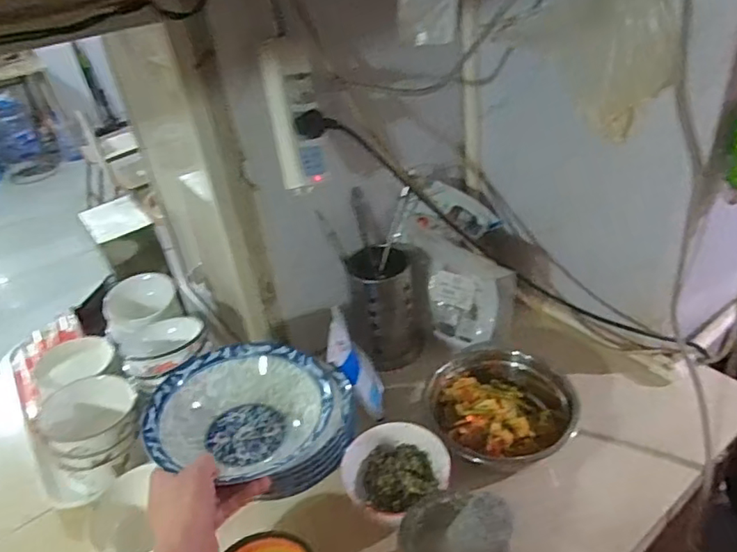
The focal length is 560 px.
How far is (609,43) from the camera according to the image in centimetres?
64.8

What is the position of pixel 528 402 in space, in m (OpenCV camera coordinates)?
(0.219, 0.174, 0.761)

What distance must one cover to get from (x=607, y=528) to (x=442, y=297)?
0.38 metres

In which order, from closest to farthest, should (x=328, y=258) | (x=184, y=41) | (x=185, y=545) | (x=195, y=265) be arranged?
(x=185, y=545) → (x=184, y=41) → (x=328, y=258) → (x=195, y=265)

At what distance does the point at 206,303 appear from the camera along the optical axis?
1025 millimetres

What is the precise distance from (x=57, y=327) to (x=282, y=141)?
24.59 inches

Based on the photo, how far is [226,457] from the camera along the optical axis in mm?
616

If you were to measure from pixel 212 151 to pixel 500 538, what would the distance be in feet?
1.74

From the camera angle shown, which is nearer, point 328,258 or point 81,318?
point 328,258

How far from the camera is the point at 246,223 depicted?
2.472 ft

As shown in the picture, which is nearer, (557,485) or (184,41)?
(184,41)

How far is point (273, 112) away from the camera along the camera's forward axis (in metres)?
0.65

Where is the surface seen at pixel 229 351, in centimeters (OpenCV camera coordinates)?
(-17.4, 9.4, 69.6)

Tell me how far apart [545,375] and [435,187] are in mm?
335

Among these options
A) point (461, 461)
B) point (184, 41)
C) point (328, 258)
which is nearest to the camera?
point (184, 41)

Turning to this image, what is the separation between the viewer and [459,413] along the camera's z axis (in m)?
0.76

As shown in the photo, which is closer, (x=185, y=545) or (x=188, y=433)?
(x=185, y=545)

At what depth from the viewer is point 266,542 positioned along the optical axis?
63.4cm

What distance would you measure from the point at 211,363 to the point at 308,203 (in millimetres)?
248

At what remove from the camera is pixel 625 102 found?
668 millimetres

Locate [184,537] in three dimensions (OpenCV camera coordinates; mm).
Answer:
(-150, 212, 451)

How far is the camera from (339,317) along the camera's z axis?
76.3 cm

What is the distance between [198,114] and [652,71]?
1.718ft
